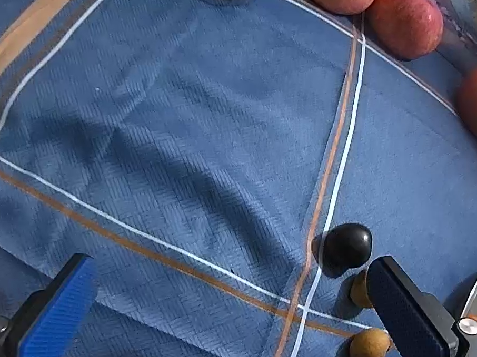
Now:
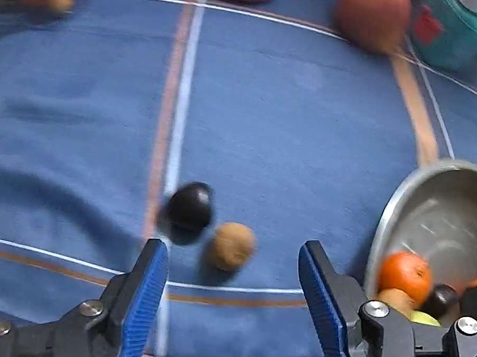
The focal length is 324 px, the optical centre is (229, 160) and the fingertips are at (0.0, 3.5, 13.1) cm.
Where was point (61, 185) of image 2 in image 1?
[232, 190]
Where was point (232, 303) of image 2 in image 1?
[355, 337]
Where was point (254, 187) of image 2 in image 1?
[388, 239]
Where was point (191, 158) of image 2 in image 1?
[349, 197]
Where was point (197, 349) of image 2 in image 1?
out of view
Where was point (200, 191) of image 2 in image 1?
[364, 234]
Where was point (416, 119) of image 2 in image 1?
out of view
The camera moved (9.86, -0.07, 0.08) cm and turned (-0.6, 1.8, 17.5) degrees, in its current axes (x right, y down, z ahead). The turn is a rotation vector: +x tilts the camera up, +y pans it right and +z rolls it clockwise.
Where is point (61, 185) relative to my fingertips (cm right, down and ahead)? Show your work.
In image 1: (232, 190)
Lens distortion: too large to triangulate
Depth ≈ 17.3 cm
Right of the camera ≈ -9.9 cm
Down from the camera ≈ 1.5 cm
Offset = (right, down, depth) - fingertips = (-9.9, 1.5, 17.3) - (0.0, 3.5, 13.1) = (-9.9, -2.0, 4.2) cm
Between the fingers? no
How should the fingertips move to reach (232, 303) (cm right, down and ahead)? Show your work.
In image 1: (355, 337)
Lens distortion: too large to triangulate
Depth ≈ 17.1 cm
Right of the camera ≈ 0.2 cm
Down from the camera ≈ 8.1 cm
Offset = (right, down, depth) - fingertips = (0.2, 8.1, 17.1) - (0.0, 3.5, 13.1) = (0.2, 4.6, 4.0) cm
Between the fingers? no
